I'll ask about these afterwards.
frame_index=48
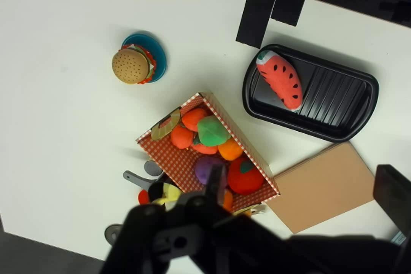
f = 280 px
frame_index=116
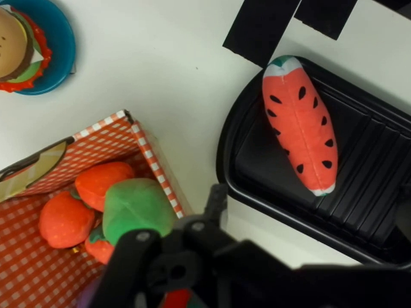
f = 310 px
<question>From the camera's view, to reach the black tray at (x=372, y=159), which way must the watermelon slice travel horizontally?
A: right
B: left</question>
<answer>A: right</answer>
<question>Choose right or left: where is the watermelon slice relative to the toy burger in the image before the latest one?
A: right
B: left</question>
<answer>A: right</answer>
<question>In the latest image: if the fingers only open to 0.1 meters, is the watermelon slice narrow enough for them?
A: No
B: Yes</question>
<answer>B: Yes</answer>
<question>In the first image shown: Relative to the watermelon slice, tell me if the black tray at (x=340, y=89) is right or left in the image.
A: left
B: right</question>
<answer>B: right</answer>
